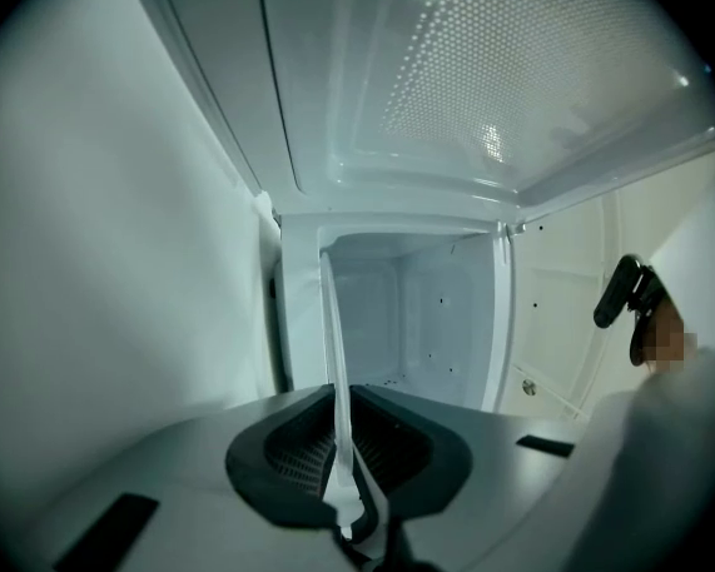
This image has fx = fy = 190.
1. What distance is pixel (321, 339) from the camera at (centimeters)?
13.9 centimeters
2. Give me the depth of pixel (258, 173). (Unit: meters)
0.078 meters
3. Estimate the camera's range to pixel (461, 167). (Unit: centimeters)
9.4 centimeters
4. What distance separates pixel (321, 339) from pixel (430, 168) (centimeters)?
13.6 centimeters
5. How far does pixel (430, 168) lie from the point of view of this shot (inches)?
3.8 inches
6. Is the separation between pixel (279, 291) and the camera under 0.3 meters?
Yep
